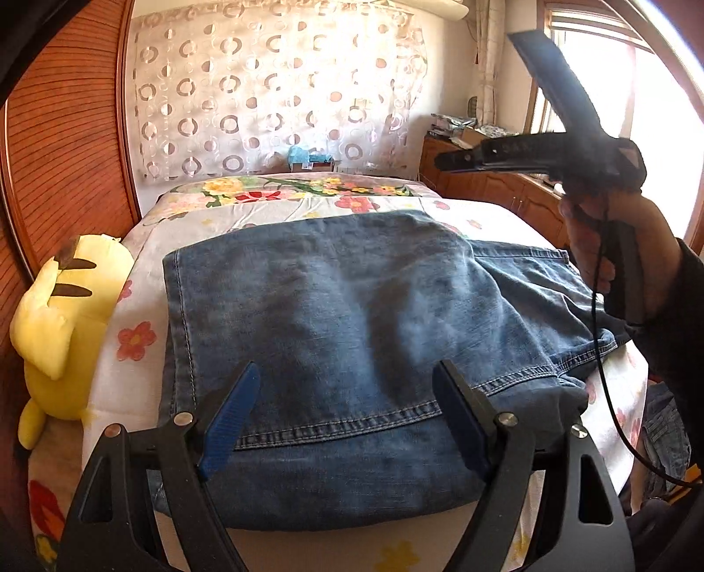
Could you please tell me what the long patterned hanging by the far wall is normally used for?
Covering a window or wall

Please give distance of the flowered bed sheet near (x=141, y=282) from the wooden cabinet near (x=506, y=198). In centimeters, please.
around 170.2 centimetres

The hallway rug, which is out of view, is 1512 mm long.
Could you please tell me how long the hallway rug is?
The hallway rug is 1512 mm long.

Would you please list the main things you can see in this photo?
I can see blue denim clothing, a yellow plush toy, a bed, a patterned curtain, a wooden cabinet, a window, and a hand holding a black gripper-like device.

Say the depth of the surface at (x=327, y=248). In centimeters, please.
around 22.9 centimetres

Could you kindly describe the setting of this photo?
It looks like a bedroom with daylight coming in through a window.

